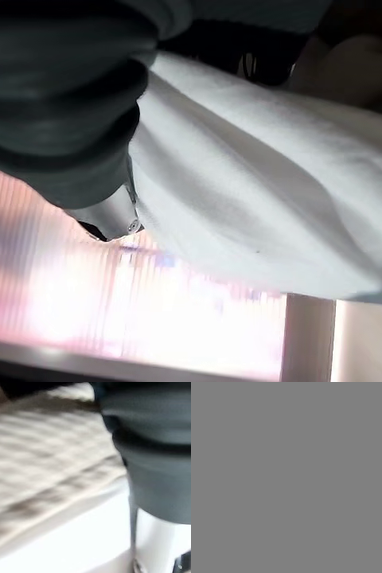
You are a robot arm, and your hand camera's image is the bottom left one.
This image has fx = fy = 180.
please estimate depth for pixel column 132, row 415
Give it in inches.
It's 3.0 inches away.
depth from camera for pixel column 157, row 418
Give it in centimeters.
About 7.2 centimeters.
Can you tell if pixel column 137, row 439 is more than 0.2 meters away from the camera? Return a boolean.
False
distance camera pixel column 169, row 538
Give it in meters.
It's 0.098 meters away.
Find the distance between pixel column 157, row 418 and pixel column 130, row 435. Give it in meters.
Approximately 0.014 meters.
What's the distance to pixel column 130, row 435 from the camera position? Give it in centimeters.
Around 8.4 centimeters.
